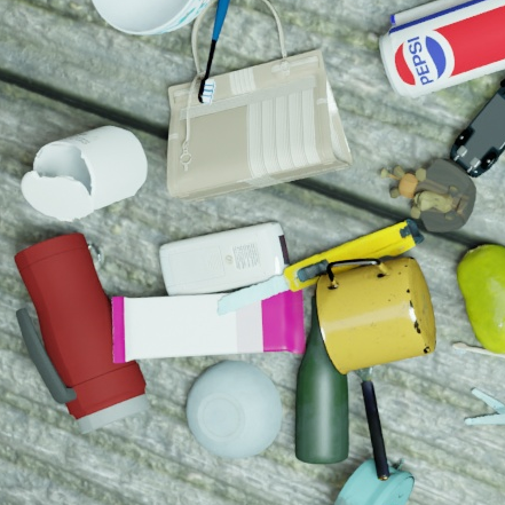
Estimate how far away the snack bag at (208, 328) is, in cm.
107.8
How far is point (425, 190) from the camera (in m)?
0.980
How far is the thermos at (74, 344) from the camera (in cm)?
109.8
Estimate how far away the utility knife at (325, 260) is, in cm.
105.6
